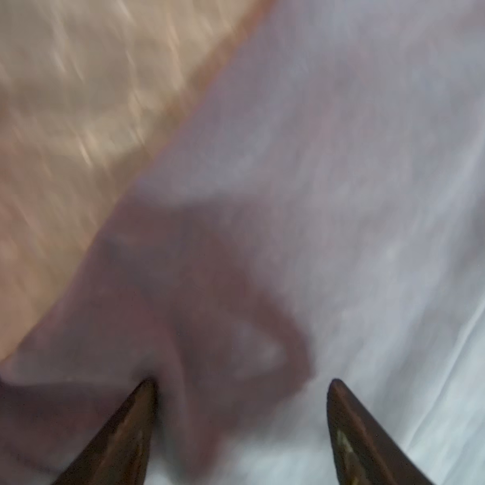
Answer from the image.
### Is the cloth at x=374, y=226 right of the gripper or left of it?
For the cloth at x=374, y=226, it's right.

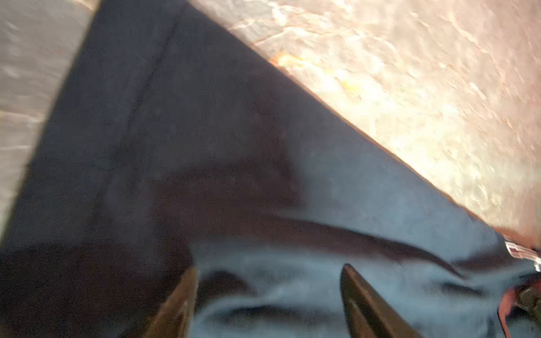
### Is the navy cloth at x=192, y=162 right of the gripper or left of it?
For the navy cloth at x=192, y=162, it's left.

